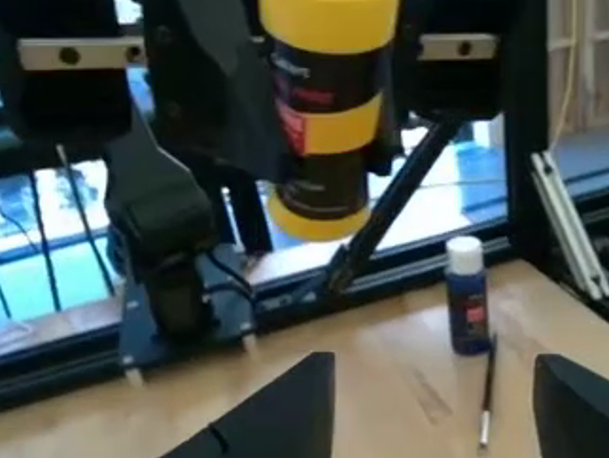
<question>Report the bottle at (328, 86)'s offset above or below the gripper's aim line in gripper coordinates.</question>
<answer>1.9 in up</answer>
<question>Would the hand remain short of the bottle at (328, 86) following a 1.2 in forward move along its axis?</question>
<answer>Yep</answer>
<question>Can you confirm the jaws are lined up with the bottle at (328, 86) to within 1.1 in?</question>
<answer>Nope</answer>
